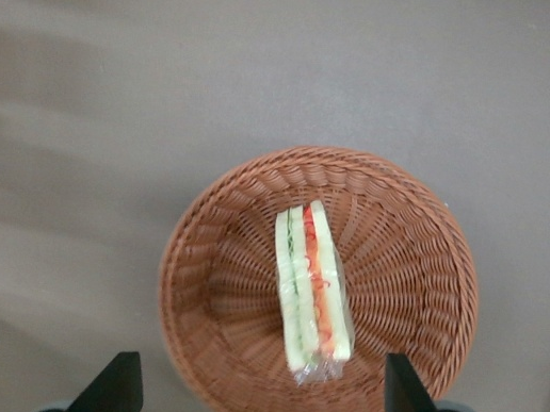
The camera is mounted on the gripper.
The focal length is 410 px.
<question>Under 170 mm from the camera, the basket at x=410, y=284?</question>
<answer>no</answer>
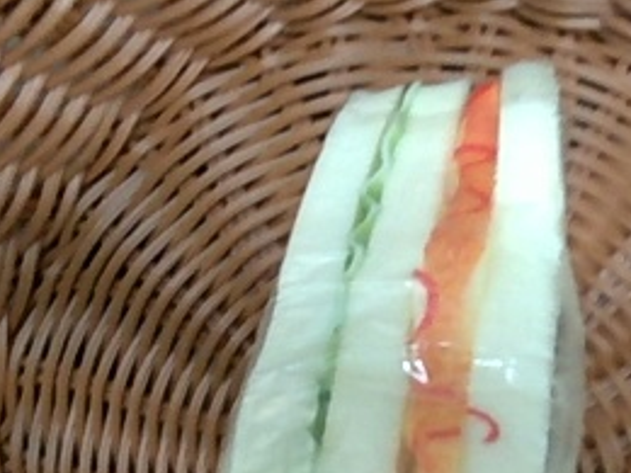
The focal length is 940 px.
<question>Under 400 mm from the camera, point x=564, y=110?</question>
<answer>yes</answer>
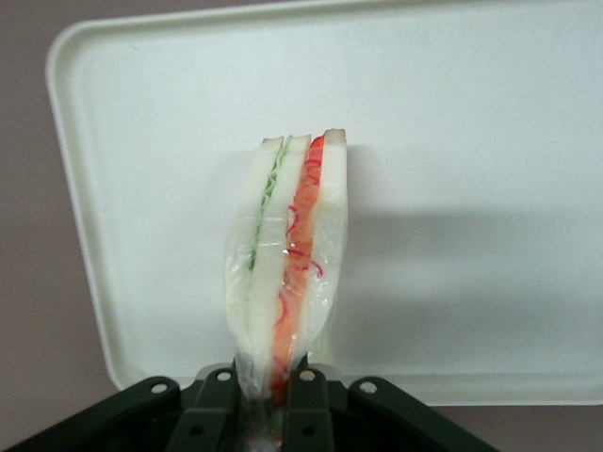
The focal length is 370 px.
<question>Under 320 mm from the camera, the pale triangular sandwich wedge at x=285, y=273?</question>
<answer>yes</answer>
